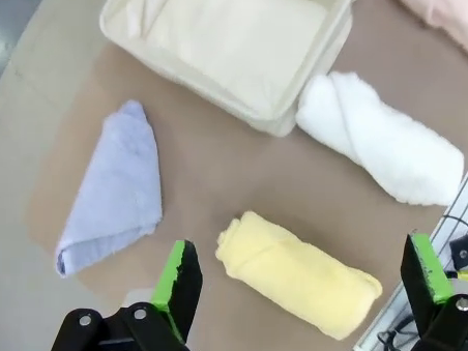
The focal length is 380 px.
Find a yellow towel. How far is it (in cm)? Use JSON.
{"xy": [292, 280], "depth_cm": 47.1}
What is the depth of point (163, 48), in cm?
53.0
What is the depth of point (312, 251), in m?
0.494
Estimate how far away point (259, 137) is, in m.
0.542
